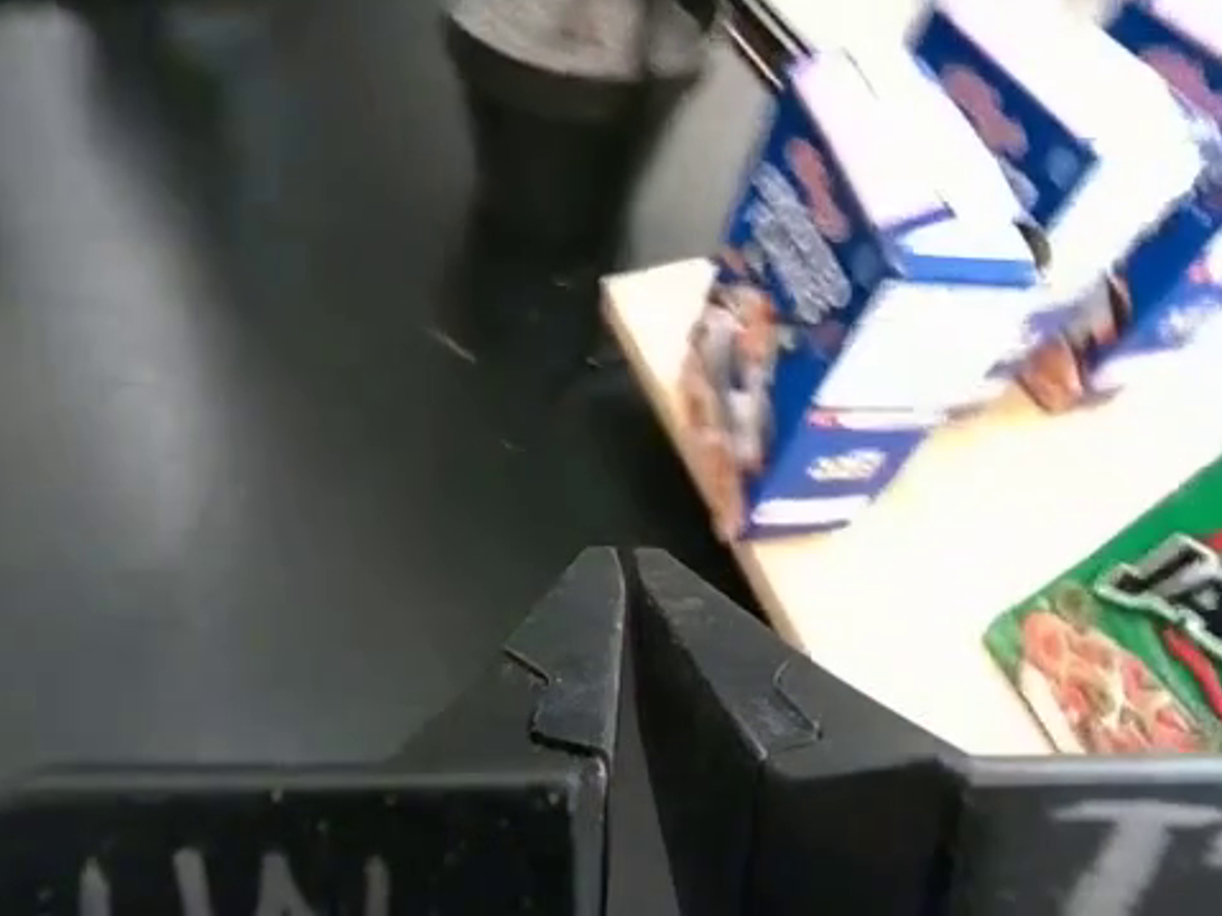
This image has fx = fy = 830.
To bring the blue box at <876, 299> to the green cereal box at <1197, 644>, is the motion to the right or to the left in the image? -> right
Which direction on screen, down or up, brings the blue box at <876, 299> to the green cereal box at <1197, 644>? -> down
